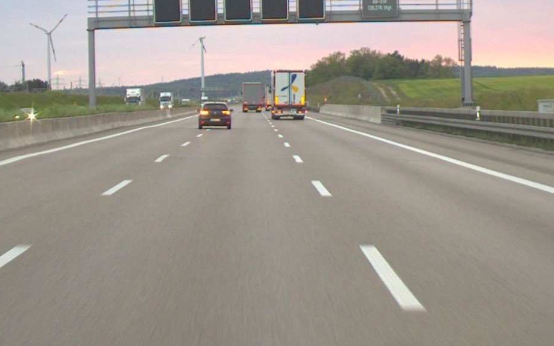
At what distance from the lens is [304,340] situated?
13072 mm

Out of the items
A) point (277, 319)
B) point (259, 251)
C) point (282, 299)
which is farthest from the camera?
point (259, 251)

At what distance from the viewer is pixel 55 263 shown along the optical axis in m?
18.9

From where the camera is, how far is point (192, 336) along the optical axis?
13.3 metres

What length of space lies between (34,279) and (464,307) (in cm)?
398

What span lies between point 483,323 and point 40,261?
5961mm

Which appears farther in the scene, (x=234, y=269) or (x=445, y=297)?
(x=234, y=269)

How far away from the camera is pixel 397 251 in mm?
20598

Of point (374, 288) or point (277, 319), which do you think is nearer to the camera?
point (277, 319)

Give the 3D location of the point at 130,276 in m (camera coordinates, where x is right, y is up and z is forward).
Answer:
(-1.23, -0.87, 17.46)

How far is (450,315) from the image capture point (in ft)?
47.9

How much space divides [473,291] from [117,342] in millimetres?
4373

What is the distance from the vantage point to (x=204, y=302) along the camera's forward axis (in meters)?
15.4

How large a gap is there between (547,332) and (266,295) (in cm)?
312

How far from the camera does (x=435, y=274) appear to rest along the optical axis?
18.0m

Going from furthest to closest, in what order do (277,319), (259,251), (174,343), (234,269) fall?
(259,251)
(234,269)
(277,319)
(174,343)

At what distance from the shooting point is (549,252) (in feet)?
66.9

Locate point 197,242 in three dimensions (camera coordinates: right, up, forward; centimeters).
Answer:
(-84, -72, 2180)

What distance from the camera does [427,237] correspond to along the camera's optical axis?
22731mm

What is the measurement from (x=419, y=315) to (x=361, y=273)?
344 centimetres

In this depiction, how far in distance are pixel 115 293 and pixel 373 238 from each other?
647cm

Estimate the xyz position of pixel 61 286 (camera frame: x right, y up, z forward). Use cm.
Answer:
(-172, -90, 1655)

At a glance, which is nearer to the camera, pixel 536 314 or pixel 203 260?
pixel 536 314
